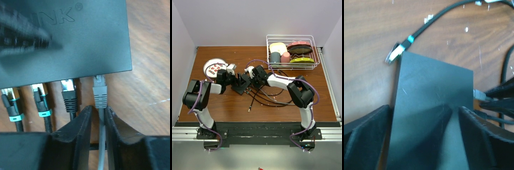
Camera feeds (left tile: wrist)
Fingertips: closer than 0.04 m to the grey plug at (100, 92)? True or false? true
